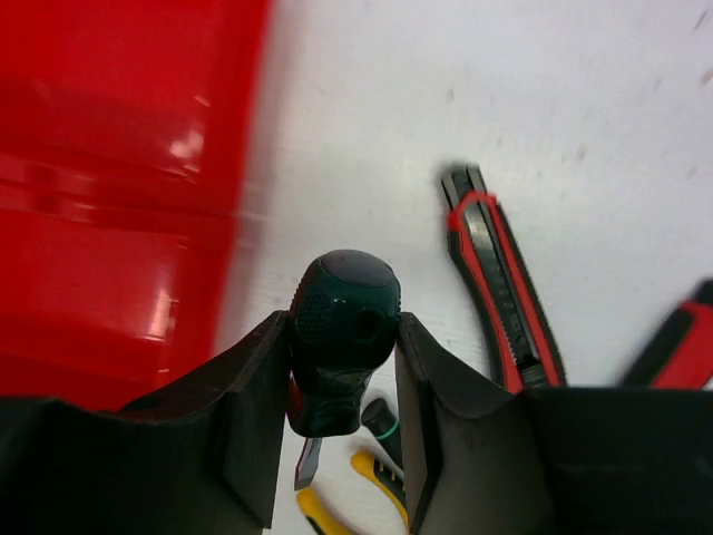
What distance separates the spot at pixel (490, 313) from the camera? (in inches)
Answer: 8.0
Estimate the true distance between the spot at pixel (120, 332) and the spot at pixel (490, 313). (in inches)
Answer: 7.5
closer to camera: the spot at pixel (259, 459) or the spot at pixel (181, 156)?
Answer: spot at pixel (259, 459)
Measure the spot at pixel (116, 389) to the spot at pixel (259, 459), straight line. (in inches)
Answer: 6.7
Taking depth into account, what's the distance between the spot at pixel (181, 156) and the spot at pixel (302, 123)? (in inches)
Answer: 2.4
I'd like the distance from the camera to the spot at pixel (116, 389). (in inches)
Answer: 8.9
